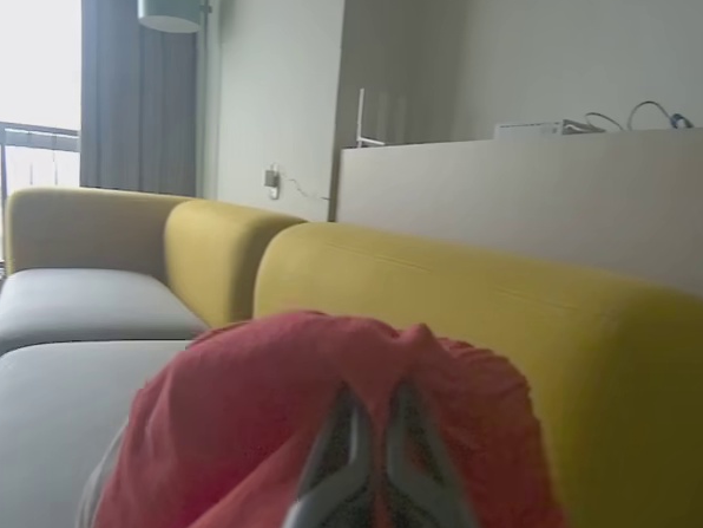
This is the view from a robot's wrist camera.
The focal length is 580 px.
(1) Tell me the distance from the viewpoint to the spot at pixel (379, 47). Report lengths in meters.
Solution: 1.759 meters.
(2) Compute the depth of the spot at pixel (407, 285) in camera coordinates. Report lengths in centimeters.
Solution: 87.5 centimeters.
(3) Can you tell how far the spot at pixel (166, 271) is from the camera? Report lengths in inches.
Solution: 86.5 inches.
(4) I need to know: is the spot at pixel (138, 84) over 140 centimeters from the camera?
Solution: Yes.
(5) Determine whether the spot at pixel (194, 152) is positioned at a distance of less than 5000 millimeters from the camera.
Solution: Yes.
